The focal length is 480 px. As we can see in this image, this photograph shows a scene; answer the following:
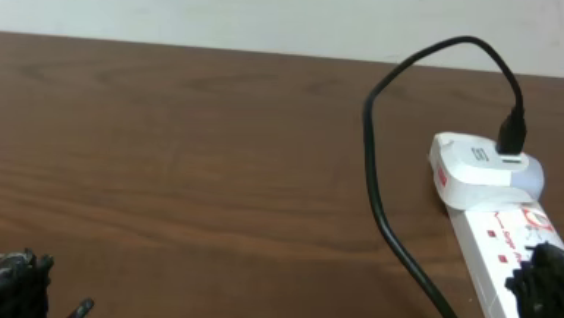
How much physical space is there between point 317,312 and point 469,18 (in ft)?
1.422

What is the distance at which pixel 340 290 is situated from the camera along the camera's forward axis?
30.7 cm

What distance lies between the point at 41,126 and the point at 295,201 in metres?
0.251

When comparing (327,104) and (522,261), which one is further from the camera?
(327,104)

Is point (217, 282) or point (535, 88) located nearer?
point (217, 282)

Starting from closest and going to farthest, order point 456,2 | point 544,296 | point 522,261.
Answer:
1. point 544,296
2. point 522,261
3. point 456,2

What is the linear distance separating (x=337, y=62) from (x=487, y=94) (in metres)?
0.178

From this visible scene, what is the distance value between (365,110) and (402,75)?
14.0 cm

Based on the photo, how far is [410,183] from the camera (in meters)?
0.398

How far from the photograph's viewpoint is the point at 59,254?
31.8cm

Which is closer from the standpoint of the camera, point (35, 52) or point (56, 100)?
point (56, 100)

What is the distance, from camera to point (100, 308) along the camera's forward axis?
0.941 ft

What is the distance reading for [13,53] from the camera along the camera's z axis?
0.560m

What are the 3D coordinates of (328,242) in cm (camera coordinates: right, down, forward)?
(3.3, 5.8, 34.1)

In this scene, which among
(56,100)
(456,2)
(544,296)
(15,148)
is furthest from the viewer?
(456,2)

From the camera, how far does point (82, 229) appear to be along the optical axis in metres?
0.338

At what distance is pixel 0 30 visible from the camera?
2.002 ft

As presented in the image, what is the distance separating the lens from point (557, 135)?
484 millimetres

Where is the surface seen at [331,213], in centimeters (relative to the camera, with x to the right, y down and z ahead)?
(3.8, 4.0, 36.5)

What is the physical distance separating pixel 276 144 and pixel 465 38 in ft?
0.962

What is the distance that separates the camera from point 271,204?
0.369 meters

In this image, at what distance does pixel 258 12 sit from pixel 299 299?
15.17 inches

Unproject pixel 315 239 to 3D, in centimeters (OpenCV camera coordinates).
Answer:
(2.4, 5.6, 34.3)
